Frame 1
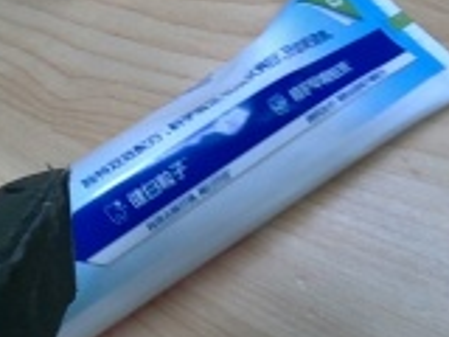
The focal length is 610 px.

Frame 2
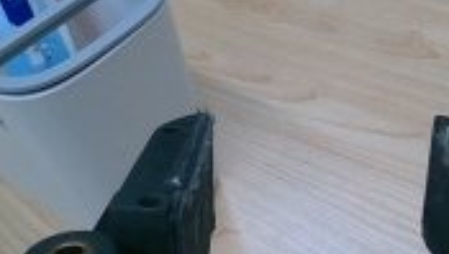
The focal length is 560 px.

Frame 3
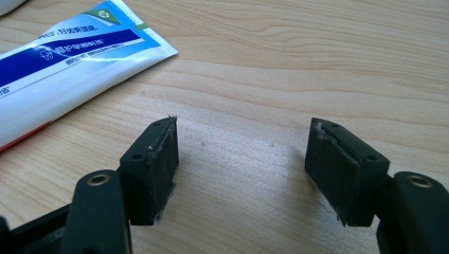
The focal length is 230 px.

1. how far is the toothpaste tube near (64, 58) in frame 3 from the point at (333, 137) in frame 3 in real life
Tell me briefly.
roughly 12.4 cm
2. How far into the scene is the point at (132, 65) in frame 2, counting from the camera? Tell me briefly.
Depth: 20.4 cm.
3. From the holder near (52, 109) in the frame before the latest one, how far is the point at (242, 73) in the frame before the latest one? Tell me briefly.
Around 17.0 cm, point to point.
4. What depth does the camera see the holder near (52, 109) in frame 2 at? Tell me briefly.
Roughly 19.0 cm.
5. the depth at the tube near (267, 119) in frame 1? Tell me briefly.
The camera is 15.3 cm from the tube near (267, 119) in frame 1.
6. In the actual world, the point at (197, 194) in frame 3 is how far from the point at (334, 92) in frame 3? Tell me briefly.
Best guess: 9.3 cm.
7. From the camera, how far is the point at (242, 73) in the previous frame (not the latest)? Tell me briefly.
34.3 cm, roughly.
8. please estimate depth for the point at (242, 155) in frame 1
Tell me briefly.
It's roughly 15.0 cm from the lens.
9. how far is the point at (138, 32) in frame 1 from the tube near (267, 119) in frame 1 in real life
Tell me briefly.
~6.9 cm
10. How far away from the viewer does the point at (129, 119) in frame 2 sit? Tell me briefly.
Around 21.6 cm.
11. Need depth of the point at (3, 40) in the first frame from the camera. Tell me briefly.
I'd estimate 20.5 cm.
